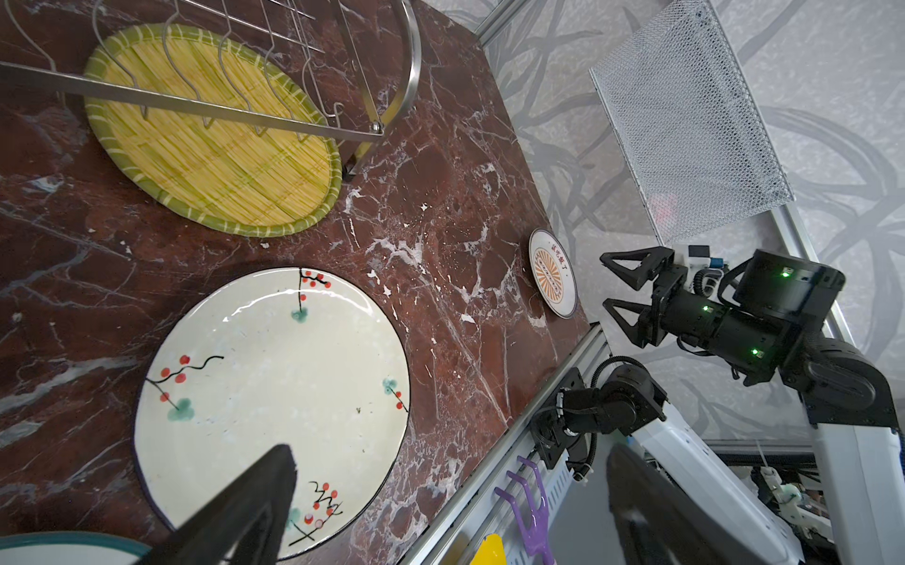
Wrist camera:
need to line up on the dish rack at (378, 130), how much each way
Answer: 65 mm to the left, 72 mm up
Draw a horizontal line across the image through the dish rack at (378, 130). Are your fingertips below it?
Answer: yes
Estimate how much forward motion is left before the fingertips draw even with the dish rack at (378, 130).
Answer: 273 mm
